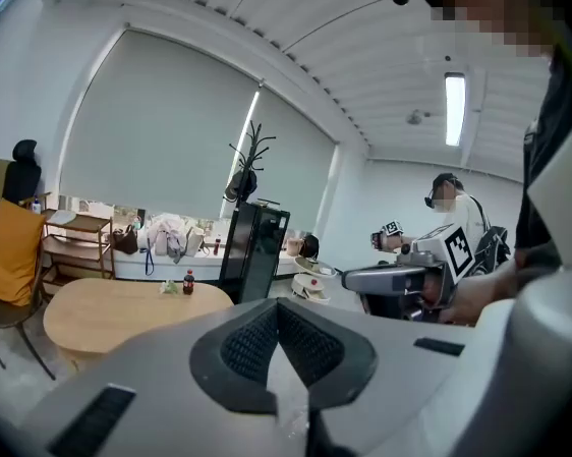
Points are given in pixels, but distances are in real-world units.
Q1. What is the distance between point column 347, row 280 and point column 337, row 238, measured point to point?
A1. about 9.8 feet

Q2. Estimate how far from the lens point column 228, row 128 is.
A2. about 4.7 feet

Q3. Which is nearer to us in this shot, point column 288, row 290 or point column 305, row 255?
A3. point column 288, row 290

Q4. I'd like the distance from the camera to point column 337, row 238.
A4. about 9.9 feet

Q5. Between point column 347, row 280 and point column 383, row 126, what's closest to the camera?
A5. point column 347, row 280

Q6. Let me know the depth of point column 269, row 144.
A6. about 5.8 feet

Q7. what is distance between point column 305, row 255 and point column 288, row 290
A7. about 2.1 feet

